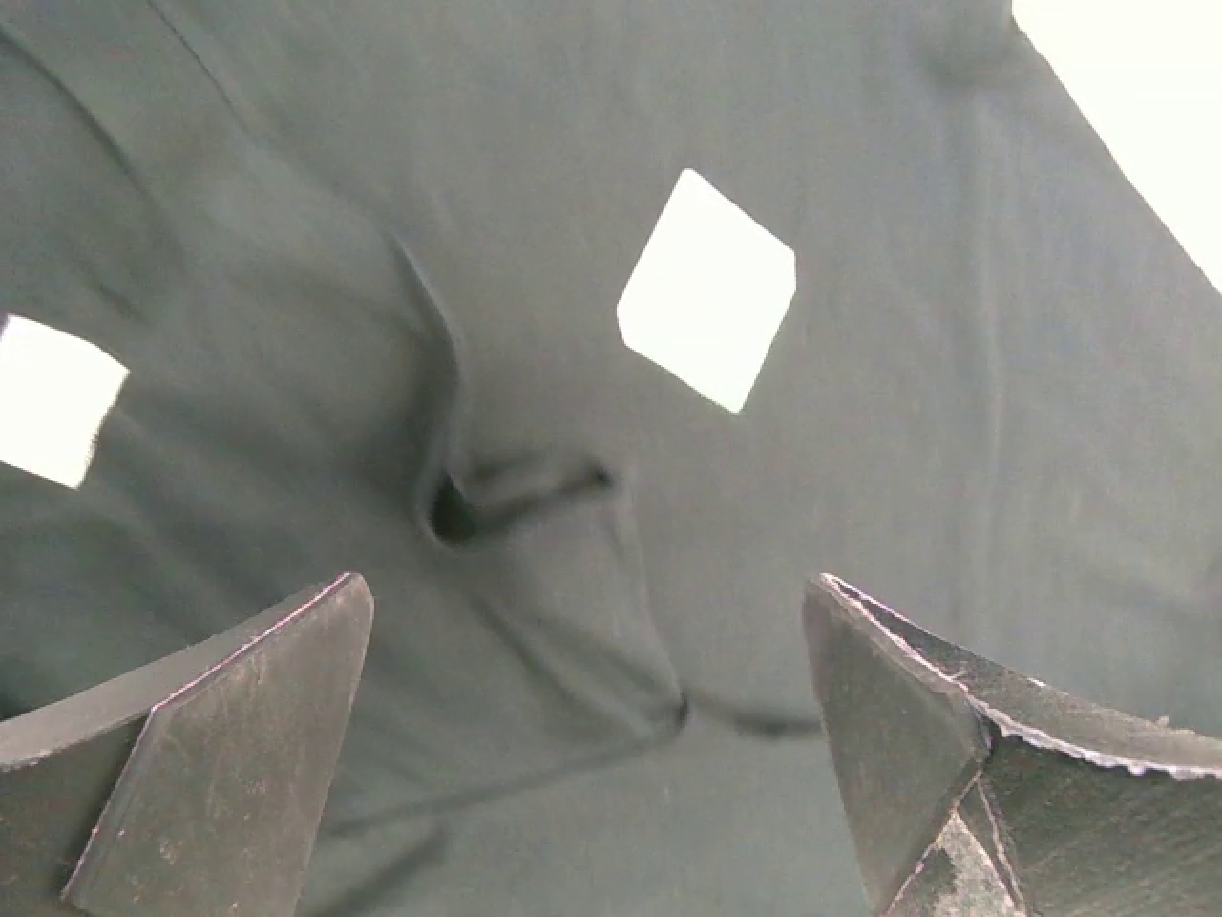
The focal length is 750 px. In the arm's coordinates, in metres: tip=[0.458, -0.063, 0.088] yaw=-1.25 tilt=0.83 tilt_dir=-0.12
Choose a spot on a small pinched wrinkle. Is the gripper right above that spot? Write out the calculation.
Small pinched wrinkle: pixel (508, 501)
Spot straight below the gripper: (484, 524)
Gap right in the image ≈ 0.007 m
Gap up in the image ≈ 0.006 m
Image right, in the arm's axes = (cos(yaw), sin(yaw)) = (cos(-1.25), sin(-1.25)) = (0.315, -0.949)
Image up, in the arm's axes = (-sin(yaw), cos(yaw)) = (0.949, 0.315)
Move = gap right * image right + gap up * image up = 0.007 * (0.315, -0.949) + 0.006 * (0.949, 0.315) = (0.008, -0.005) m
New position = tip + move = (0.458, -0.063) + (0.008, -0.005) = (0.466, -0.068) m
Length of the move = sqrt(0.008^2 + (-0.005)^2) = 0.009 m
Lined up (within 0.02 m)? 0.009 < 0.02, so yes
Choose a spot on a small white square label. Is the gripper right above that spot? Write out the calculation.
Small white square label: pixel (705, 287)
Spot straight below the gripper: (484, 524)
Gap right in the image ≈ 0.072 m
Gap up in the image ≈ 0.070 m
Image right, in the arm's axes = (cos(yaw), sin(yaw)) = (cos(-1.25), sin(-1.25)) = (0.315, -0.949)
Image up, in the arm's axes = (-sin(yaw), cos(yaw)) = (0.949, 0.315)
Move = gap right * image right + gap up * image up = 0.072 * (0.315, -0.949) + 0.070 * (0.949, 0.315) = (0.089, -0.046) m
New position = tip + move = (0.458, -0.063) + (0.089, -0.046) = (0.547, -0.109) m
Length of the move = sqrt(0.089^2 + (-0.046)^2) = 0.100 m
Lined up (within 0.02 m)? 0.100 >= 0.02, so no
